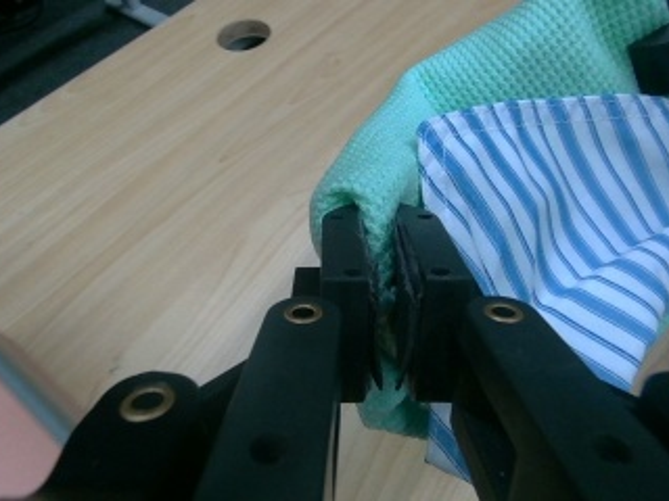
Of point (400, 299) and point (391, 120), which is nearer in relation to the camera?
point (400, 299)

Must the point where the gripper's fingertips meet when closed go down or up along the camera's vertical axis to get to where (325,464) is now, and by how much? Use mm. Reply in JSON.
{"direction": "down", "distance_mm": 17}

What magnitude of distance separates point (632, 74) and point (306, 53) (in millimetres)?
312

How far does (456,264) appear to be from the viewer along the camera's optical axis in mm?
83

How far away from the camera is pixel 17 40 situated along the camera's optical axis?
62.57 inches

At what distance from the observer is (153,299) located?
274mm

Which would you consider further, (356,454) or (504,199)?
(356,454)

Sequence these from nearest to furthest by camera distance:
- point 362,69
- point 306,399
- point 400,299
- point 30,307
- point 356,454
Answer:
point 306,399, point 400,299, point 356,454, point 30,307, point 362,69

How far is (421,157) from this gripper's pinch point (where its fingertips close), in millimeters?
31

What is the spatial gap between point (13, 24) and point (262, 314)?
197.5 cm

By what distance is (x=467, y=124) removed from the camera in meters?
0.119

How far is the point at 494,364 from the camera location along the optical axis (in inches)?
2.44

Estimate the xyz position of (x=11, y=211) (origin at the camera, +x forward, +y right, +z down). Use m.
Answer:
(0.320, -0.227, -0.027)

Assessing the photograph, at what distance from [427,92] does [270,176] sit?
0.666 ft

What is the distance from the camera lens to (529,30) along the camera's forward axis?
0.124 meters

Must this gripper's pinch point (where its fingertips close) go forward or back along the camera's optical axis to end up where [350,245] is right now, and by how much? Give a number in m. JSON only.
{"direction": "back", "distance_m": 0.021}

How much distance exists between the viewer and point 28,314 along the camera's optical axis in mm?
275

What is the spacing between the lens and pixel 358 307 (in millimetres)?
83

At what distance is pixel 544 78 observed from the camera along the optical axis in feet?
0.413

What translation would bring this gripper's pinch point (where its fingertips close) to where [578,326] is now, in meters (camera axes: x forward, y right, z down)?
(0.002, 0.049, 0.013)

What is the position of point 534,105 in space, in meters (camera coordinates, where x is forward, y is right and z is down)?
(0.122, 0.055, -0.040)

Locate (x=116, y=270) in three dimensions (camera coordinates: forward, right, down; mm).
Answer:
(287, -138, 13)

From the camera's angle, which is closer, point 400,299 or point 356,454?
point 400,299

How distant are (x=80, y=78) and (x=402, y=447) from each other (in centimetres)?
39.9

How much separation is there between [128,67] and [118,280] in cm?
22.1

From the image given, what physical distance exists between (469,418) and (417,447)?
0.159 metres

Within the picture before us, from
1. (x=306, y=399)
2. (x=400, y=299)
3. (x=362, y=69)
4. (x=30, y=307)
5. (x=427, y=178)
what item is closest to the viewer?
(x=306, y=399)
